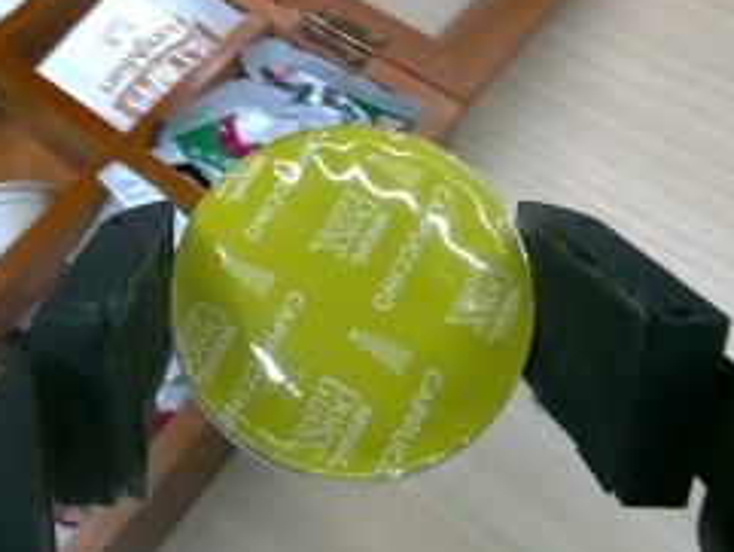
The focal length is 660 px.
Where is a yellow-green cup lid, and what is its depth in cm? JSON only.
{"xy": [351, 306], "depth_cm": 8.4}
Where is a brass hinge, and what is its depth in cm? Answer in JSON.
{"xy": [336, 32], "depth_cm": 19.7}
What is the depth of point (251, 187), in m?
0.09
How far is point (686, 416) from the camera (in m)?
0.07
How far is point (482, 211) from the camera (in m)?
0.09
